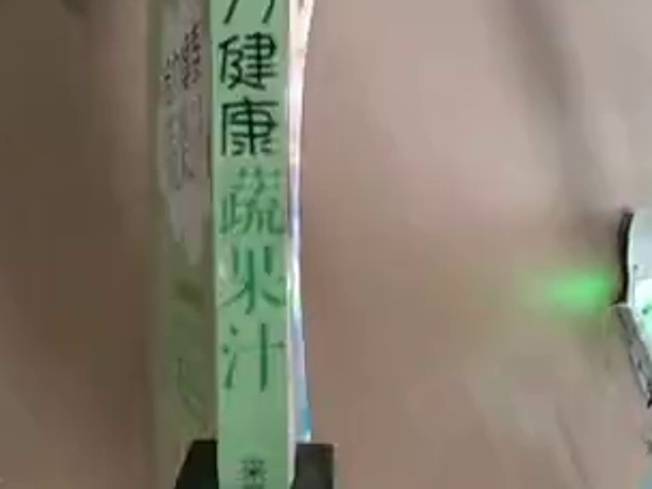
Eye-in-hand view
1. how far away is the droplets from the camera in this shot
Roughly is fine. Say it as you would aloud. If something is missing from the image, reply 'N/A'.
N/A
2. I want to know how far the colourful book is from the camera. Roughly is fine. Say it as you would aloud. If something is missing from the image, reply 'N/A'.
thirteen centimetres
